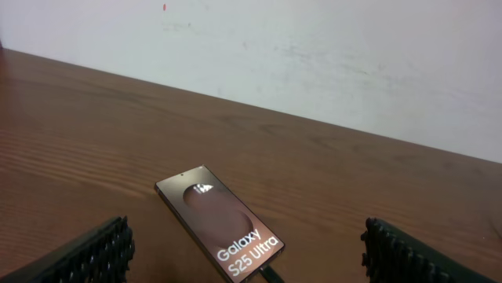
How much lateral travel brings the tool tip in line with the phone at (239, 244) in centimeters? left 1.5 centimetres
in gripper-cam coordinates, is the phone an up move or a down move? down
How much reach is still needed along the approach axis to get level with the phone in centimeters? 12.8 centimetres
